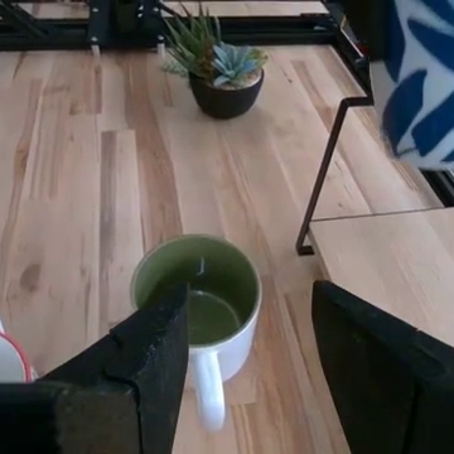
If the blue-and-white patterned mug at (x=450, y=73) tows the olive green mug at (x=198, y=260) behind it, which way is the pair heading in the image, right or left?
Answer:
right
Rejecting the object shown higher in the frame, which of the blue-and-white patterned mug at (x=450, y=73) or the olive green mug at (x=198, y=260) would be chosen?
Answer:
the olive green mug
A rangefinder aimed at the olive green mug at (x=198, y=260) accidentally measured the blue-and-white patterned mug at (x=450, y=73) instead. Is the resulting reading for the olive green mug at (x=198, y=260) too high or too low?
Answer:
too low
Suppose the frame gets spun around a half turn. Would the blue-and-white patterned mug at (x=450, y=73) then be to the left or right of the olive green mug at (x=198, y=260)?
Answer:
left
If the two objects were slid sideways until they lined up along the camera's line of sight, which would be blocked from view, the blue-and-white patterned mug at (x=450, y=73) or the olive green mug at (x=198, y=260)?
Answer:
the olive green mug
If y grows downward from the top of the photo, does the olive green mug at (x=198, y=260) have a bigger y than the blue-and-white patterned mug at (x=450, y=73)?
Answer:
yes
